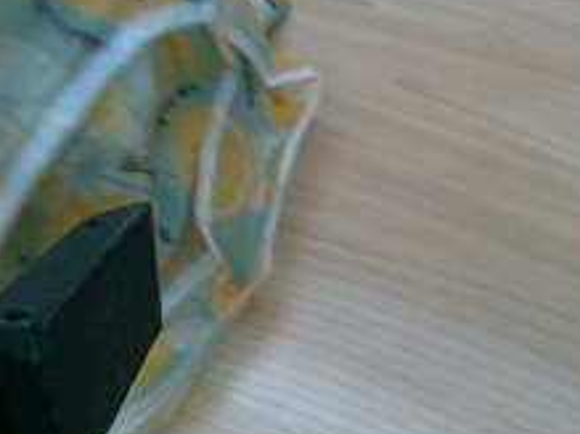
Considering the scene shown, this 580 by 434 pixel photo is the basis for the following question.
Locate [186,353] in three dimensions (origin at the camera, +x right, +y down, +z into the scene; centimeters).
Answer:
(-3.7, 4.9, 21.4)

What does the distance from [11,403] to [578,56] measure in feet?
1.041

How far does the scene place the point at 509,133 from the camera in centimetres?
27.4

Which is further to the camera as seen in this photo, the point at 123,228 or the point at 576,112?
the point at 576,112

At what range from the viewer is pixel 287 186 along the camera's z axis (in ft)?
0.863

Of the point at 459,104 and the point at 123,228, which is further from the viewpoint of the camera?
the point at 459,104

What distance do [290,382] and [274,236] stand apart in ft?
0.198

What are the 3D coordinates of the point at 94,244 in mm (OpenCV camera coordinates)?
(-27, 4, 83)

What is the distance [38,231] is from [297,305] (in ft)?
0.339

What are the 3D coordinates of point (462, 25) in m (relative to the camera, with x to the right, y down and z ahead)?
(0.098, -0.110, 0.319)

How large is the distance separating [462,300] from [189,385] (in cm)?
11.0

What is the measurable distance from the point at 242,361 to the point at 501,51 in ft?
0.704

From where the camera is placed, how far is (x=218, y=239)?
21.9 centimetres

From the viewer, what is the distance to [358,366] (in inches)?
8.58

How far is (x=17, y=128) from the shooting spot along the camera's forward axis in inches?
6.24

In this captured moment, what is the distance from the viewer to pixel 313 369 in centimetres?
21.9

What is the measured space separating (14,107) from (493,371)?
18.2cm

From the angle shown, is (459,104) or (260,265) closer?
(260,265)

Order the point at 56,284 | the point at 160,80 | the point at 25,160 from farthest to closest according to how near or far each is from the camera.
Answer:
the point at 160,80 > the point at 25,160 > the point at 56,284

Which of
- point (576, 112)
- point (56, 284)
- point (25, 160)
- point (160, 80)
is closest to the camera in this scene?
point (56, 284)

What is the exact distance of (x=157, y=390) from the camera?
0.205 metres

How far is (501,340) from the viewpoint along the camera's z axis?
0.719 feet

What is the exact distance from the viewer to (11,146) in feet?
0.518
